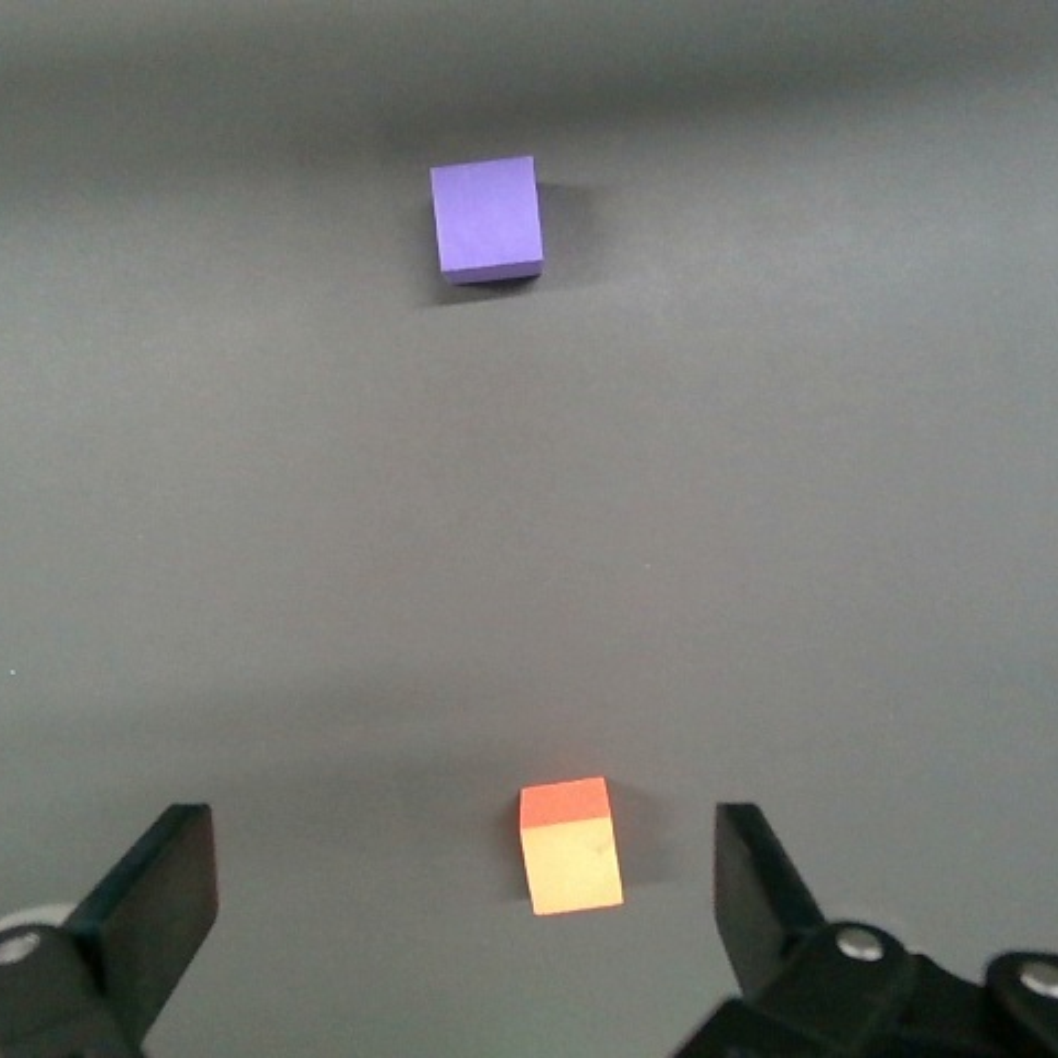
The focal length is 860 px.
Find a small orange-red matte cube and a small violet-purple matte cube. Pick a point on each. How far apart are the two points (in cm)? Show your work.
Small orange-red matte cube: pixel (571, 845), depth ≈ 55.2 cm
Small violet-purple matte cube: pixel (486, 219), depth ≈ 50.3 cm
Offset across the image ≈ 39.2 cm
Depth offset = 55.2 - 50.3 = 4.9 cm
Total distance = sqrt(offset across the image^2 + depth offset^2) = sqrt(39.2^2 + 4.9^2) = 39.5 cm
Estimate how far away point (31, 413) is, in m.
0.583
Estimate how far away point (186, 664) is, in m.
0.606
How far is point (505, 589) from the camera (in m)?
0.589
